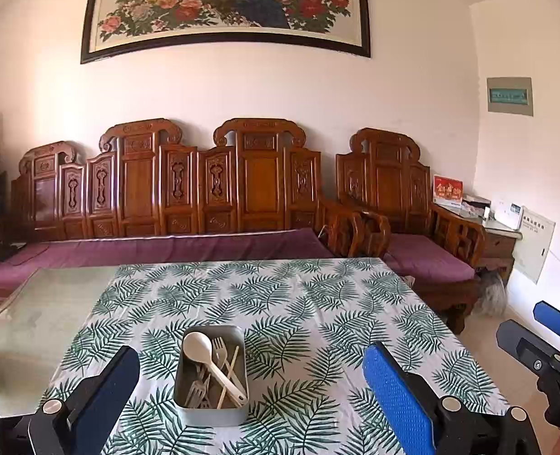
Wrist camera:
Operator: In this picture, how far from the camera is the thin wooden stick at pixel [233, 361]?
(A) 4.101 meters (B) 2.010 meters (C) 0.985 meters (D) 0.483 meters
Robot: D
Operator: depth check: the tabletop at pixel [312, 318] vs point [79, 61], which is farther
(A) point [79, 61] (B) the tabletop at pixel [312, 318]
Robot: A
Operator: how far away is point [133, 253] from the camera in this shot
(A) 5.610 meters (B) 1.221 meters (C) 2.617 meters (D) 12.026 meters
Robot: B
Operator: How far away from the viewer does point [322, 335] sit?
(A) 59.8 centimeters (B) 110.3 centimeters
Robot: A
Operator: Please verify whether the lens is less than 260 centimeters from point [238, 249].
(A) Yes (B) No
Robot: A
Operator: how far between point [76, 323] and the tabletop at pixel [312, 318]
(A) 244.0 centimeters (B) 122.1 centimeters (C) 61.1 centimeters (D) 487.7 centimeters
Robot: C
